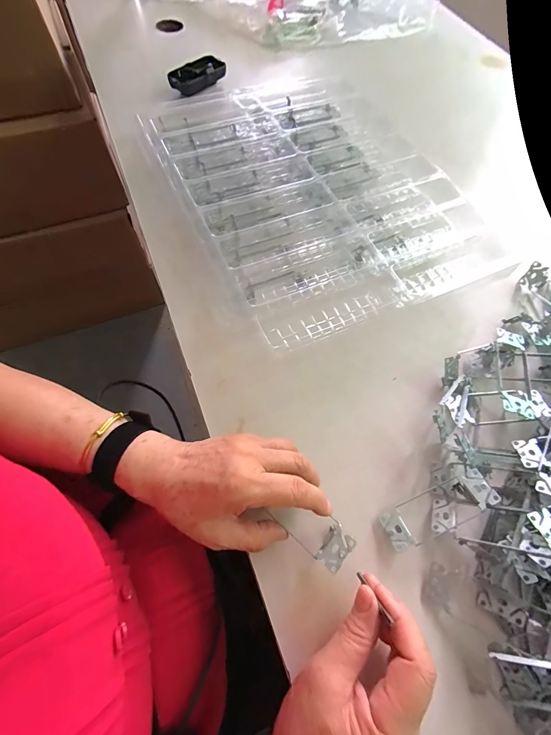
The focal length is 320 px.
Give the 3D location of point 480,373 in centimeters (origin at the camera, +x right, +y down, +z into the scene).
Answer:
(23.8, 0.7, 37.1)

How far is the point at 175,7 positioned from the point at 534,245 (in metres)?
0.924

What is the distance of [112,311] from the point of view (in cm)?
123.8

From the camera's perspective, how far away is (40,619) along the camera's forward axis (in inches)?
6.52

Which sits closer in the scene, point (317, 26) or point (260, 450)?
point (260, 450)

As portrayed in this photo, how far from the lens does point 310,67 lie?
2.162 feet

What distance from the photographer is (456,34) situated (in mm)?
707

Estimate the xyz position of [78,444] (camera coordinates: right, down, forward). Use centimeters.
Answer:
(-16.8, 6.6, 27.3)

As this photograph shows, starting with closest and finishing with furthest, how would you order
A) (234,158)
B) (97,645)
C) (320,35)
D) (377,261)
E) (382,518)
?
(97,645) → (382,518) → (377,261) → (234,158) → (320,35)

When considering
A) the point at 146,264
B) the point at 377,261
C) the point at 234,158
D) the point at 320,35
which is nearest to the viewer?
the point at 377,261

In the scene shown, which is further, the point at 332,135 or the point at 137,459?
the point at 332,135

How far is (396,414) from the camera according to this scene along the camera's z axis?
35.5cm

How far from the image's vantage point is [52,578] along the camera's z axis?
17.9 cm

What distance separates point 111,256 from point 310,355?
37.49 inches

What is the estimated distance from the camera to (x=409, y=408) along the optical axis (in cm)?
36.0

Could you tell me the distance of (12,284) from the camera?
101.5 centimetres

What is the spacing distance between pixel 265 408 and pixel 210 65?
24.44 inches

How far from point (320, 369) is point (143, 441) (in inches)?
7.54

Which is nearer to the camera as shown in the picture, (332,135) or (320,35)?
(332,135)

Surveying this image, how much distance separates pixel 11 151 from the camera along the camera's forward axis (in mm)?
716

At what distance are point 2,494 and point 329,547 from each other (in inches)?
9.33

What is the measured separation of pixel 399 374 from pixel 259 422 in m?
0.174

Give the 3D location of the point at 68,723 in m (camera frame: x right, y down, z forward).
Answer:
(-0.099, 0.171, 0.154)
